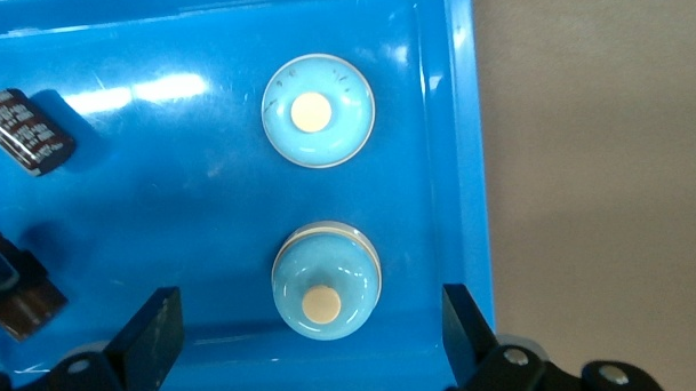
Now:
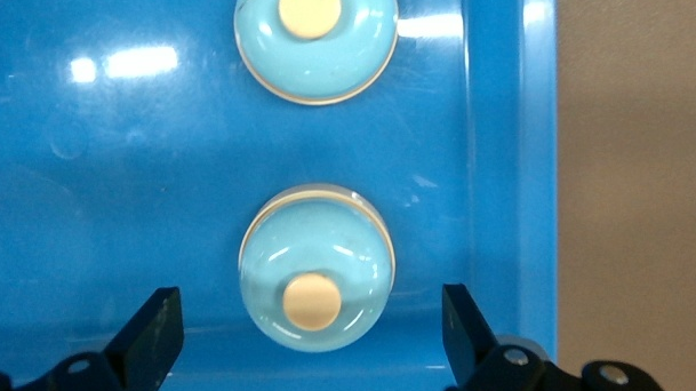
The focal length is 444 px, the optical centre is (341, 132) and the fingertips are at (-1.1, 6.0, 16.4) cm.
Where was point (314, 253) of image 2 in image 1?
[322, 271]
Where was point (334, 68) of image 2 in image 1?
[330, 147]
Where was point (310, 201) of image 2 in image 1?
[319, 235]
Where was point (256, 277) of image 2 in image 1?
[284, 289]
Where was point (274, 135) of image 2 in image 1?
[293, 188]
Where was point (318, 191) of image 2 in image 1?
[324, 227]
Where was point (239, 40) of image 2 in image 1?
[266, 129]
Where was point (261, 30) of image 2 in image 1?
[280, 126]
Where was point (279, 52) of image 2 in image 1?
[292, 139]
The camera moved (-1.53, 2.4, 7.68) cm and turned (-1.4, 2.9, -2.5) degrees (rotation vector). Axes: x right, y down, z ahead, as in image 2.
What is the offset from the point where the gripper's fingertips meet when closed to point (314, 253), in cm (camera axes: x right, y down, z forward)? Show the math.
Same point in image 1: (322, 271)
Lens distortion: small
With the camera's turn undone = (322, 271) rotated by (1.4, -2.9, 2.5) degrees = (294, 258)
Shift in x = 294 - 314 = -20 px
Pixels from centre = 294 - 341 = -47 px
Depth = (focal length · move right - pixels from centre · move ahead) / shift = (444 · (-1.53) - (-47) · 7.68) / (-20) = (-679.32 - (-360.96)) / (-20) = -318.36 / (-20) = 15.9 cm
Right of the camera = (x - centre x) · depth / focal length = (314 - 341) · 15.9 / 444 = -1.0 cm
Down from the camera = (y - centre y) · depth / focal length = (253 - 132) · 15.9 / 444 = 4.3 cm
Offset = (right, down, depth) - fingertips = (-1.0, 4.3, 15.9) - (-1.1, 6.0, 16.4) = (0.1, -1.7, -0.5) cm
Between the fingers? maybe
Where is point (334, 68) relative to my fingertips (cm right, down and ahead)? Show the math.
Same point in image 1: (330, 147)
Lens distortion: small
With the camera's turn undone = (330, 147) rotated by (1.4, -2.9, 2.5) degrees = (307, 135)
Shift in y = 135 - 68 = 67 px
Pixels from centre = 135 - 132 = 3 px
Depth = (focal length · move down - pixels from centre · move ahead) / shift = (444 · 2.4 - 3 · 7.68) / 67 = (1065.6 - 23.04) / 67 = 1042.56 / 67 = 15.6 cm
Right of the camera = (x - centre x) · depth / focal length = (334 - 341) · 15.6 / 444 = -0.2 cm
Down from the camera = (y - centre y) · depth / focal length = (68 - 132) · 15.6 / 444 = -2.2 cm
Offset = (right, down, depth) - fingertips = (-0.2, -2.2, 15.6) - (-1.1, 6.0, 16.4) = (0.9, -8.2, -0.8) cm
Between the fingers? no
